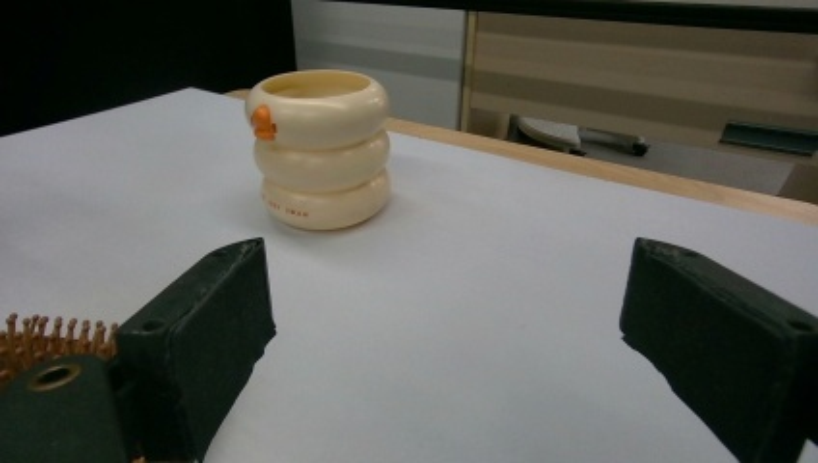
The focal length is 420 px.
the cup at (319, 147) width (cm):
9.6
